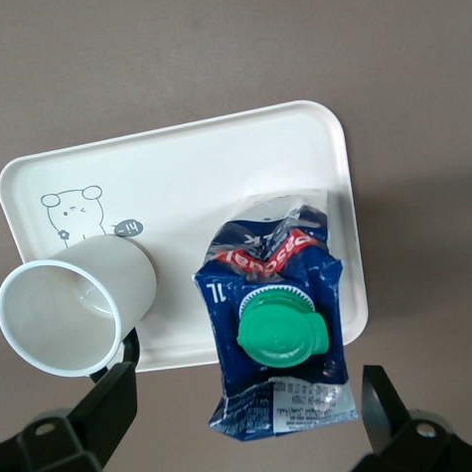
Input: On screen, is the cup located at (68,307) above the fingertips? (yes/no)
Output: yes
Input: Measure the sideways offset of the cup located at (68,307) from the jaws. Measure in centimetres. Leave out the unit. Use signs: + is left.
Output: 17.8
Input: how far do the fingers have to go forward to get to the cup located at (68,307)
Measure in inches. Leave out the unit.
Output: 7.2
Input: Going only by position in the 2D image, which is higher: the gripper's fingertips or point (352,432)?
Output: the gripper's fingertips
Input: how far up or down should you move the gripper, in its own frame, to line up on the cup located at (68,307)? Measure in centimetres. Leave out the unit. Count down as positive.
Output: 2.7
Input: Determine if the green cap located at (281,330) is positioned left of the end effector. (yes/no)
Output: no
